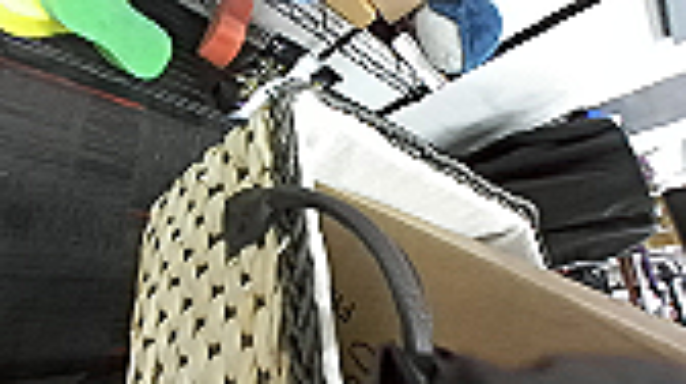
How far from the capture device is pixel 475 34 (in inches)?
27.22

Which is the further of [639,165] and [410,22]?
[639,165]

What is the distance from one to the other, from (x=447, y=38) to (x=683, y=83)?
1527 millimetres

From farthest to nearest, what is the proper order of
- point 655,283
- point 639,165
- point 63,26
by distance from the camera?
point 655,283 > point 639,165 > point 63,26

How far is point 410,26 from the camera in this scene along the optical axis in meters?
0.786

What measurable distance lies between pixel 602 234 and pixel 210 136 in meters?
1.351

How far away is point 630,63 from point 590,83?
15.1 centimetres

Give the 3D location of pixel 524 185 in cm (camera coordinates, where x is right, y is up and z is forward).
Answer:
(75.0, 6.6, 146.9)

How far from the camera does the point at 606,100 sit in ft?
5.380

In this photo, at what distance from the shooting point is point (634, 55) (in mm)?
1357

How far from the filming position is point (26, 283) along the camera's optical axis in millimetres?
725

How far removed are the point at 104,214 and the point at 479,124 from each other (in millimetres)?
1625

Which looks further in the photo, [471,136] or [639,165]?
[471,136]

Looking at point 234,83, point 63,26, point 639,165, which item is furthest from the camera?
point 639,165

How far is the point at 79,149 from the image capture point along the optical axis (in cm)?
85.7

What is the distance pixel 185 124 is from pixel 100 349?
24.85 inches

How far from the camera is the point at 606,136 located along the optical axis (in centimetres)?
135.8

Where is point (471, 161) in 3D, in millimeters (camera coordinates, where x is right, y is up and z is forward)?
(634, 194, 1739)

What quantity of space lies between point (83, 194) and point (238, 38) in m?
0.515

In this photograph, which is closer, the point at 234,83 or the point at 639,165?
the point at 234,83

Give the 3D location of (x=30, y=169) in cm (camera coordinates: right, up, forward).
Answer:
(-65.7, 7.0, 77.6)

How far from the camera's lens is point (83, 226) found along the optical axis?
2.688 ft

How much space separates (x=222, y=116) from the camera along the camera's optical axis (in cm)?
93.7
